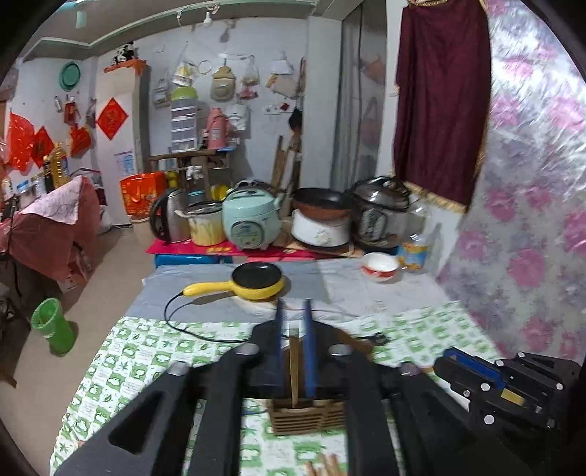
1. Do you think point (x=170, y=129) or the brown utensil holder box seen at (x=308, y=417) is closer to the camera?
the brown utensil holder box seen at (x=308, y=417)
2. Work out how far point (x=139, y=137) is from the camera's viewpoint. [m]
1.613 m
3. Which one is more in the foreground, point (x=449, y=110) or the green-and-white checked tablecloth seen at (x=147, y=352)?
the green-and-white checked tablecloth seen at (x=147, y=352)
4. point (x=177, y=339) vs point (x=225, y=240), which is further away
point (x=225, y=240)
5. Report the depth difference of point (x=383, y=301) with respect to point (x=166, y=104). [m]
-1.058 m
